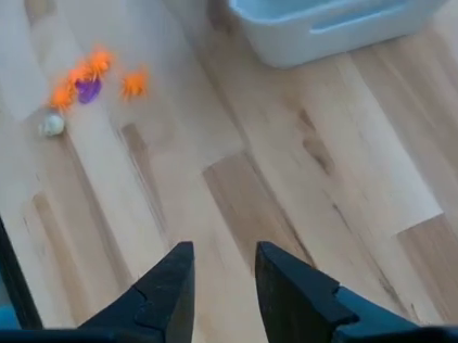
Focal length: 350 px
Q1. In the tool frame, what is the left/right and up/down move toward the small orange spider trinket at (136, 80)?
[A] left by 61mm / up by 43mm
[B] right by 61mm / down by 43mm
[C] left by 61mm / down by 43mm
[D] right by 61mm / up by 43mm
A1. A

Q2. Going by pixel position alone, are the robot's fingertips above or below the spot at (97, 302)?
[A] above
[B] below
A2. A

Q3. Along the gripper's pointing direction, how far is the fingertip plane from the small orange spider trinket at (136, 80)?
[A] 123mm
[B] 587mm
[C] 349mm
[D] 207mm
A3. D

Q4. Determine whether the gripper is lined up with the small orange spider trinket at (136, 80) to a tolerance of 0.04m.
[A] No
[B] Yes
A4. A

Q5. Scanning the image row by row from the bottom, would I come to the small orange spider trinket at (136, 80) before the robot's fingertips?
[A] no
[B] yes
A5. A

